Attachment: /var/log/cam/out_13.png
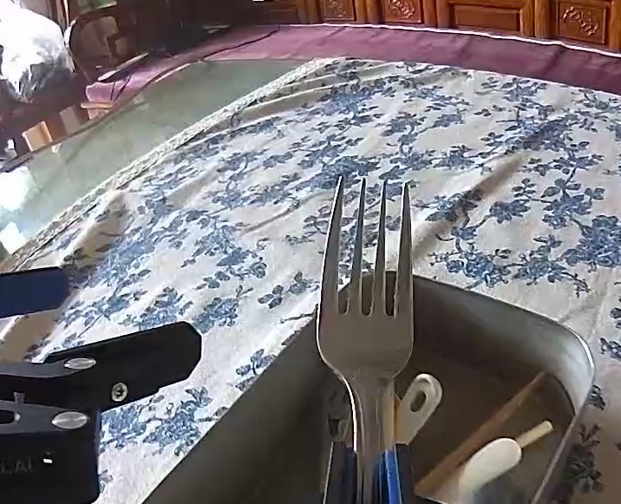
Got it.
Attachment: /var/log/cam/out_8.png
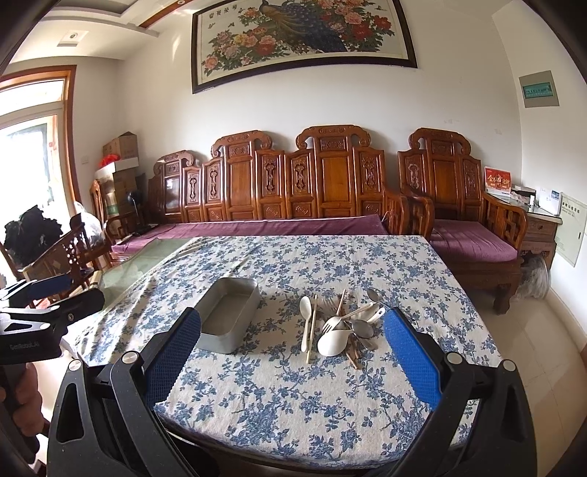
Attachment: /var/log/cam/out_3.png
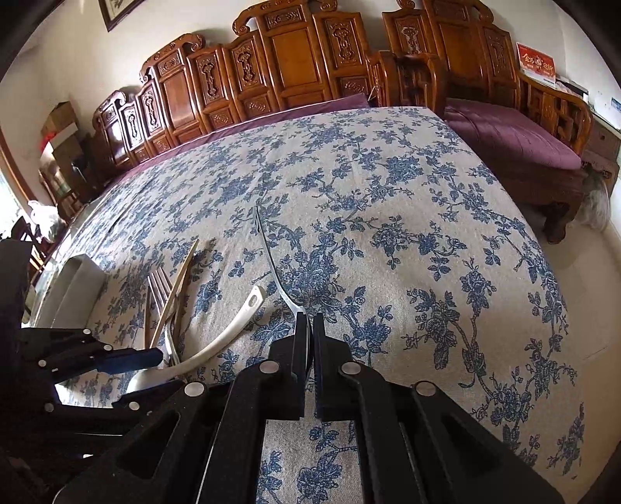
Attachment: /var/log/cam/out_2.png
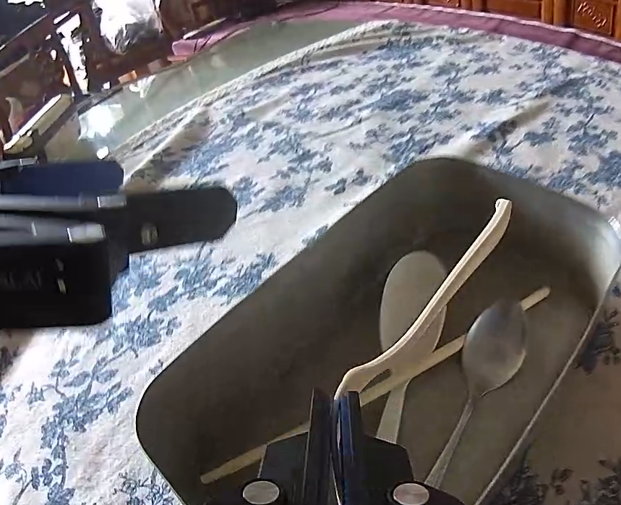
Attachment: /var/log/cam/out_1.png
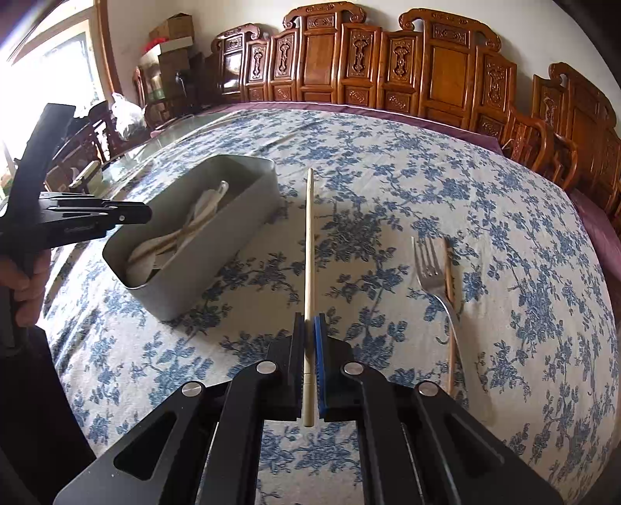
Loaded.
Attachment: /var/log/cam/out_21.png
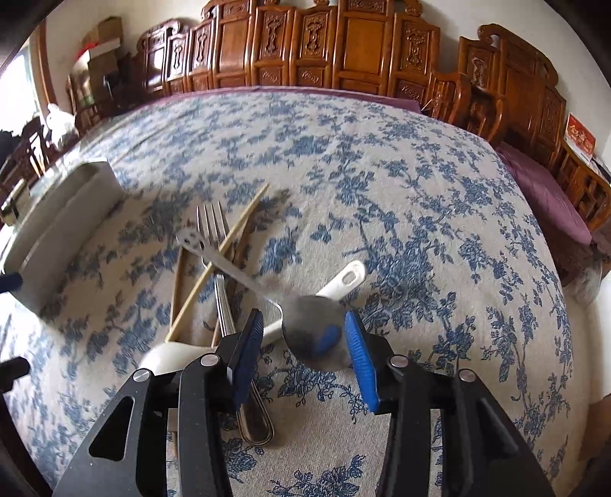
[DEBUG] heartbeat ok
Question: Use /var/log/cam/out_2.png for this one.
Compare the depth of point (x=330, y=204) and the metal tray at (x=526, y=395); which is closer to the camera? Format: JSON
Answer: {"estimate": "metal tray at (x=526, y=395)"}

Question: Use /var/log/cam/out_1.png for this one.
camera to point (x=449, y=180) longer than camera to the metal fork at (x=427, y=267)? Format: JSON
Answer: {"estimate": true}

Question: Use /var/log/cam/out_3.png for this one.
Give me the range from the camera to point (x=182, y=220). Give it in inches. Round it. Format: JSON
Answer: {"estimate_in": 12}

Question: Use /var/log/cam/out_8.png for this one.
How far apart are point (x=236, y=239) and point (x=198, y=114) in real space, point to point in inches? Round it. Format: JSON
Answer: {"estimate_in": 53}

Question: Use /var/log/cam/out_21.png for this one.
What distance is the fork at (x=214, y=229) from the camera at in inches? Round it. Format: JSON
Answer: {"estimate_in": 7}

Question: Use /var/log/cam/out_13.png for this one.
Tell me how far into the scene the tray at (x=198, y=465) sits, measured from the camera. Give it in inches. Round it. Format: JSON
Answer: {"estimate_in": 8}

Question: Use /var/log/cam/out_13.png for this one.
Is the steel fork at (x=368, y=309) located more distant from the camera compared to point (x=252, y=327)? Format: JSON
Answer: {"estimate": false}

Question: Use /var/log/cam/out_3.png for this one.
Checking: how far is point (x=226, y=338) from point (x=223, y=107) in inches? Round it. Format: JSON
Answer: {"estimate_in": 50}

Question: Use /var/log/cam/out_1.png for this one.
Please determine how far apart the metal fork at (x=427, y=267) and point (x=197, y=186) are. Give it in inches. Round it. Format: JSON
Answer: {"estimate_in": 12}

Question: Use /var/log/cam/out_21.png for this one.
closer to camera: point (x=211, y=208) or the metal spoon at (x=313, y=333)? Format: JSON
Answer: {"estimate": "metal spoon at (x=313, y=333)"}

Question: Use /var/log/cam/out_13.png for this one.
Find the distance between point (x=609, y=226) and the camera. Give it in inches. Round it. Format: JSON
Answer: {"estimate_in": 13}

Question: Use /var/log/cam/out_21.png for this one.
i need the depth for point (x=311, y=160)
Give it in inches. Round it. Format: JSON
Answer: {"estimate_in": 10}

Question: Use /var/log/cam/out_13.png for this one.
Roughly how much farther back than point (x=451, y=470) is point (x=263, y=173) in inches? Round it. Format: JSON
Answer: {"estimate_in": 11}

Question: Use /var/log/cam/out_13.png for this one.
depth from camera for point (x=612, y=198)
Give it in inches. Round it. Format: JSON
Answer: {"estimate_in": 14}

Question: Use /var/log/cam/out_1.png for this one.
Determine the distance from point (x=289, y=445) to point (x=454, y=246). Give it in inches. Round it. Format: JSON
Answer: {"estimate_in": 10}

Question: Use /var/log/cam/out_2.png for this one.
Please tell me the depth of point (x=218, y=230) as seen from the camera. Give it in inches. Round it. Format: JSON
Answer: {"estimate_in": 6}

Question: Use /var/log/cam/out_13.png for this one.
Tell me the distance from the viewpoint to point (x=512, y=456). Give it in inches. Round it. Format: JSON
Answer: {"estimate_in": 8}

